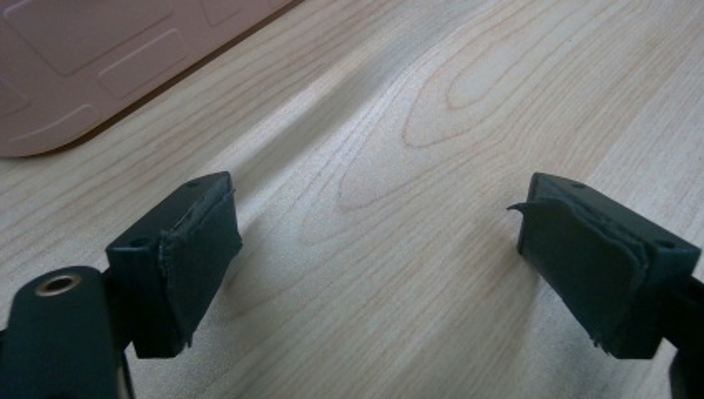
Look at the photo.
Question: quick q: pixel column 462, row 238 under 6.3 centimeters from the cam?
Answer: No

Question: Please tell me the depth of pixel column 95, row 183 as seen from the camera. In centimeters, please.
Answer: 10.8 centimeters or so.

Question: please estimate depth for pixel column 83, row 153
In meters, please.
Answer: Close to 0.113 meters.

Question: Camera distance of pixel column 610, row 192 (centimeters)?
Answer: I'd say 10.9 centimeters.

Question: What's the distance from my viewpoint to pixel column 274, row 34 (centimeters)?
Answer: Roughly 13.6 centimeters from the viewpoint.

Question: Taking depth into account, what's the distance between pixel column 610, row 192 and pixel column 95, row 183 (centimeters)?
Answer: Looks like 15.7 centimeters.

